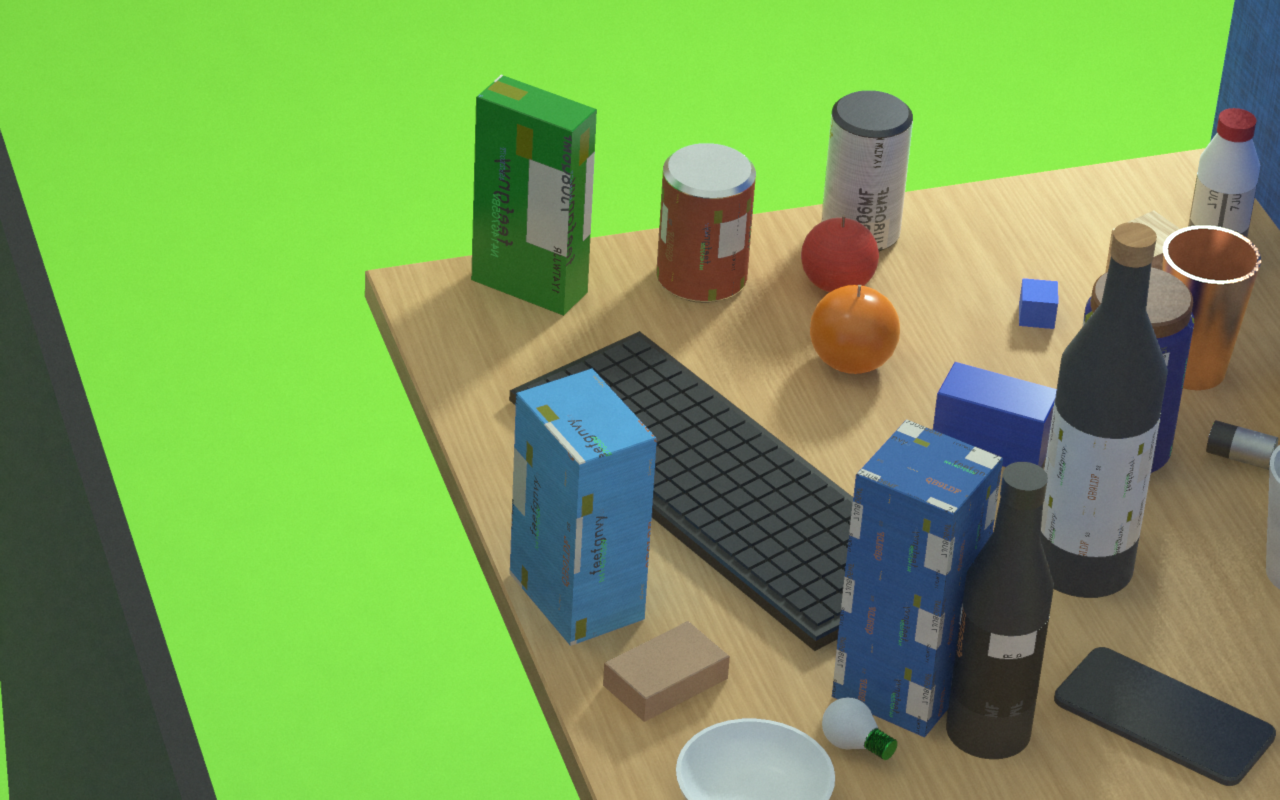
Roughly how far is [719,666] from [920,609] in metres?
0.167

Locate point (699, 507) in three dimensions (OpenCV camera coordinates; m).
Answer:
(0.044, 0.080, 2.804)

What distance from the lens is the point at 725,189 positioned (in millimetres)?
2963

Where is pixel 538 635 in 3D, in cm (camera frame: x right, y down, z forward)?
(-7.3, 16.9, 270.5)

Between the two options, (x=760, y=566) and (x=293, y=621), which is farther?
(x=293, y=621)

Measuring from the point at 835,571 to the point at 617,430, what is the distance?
0.231 meters

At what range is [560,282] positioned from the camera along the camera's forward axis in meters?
2.987

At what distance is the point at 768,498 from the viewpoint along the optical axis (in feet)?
9.225

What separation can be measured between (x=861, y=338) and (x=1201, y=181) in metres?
0.336

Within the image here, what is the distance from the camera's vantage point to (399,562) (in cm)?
403.8

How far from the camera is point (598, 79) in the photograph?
4.794 metres

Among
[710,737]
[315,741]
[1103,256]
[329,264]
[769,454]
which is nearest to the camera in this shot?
[710,737]

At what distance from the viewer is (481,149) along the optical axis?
9.690 ft

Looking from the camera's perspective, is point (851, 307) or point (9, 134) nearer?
point (851, 307)

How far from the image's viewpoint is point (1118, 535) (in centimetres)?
273.4

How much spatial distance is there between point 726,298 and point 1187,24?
2.086m

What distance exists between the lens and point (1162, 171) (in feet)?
10.524
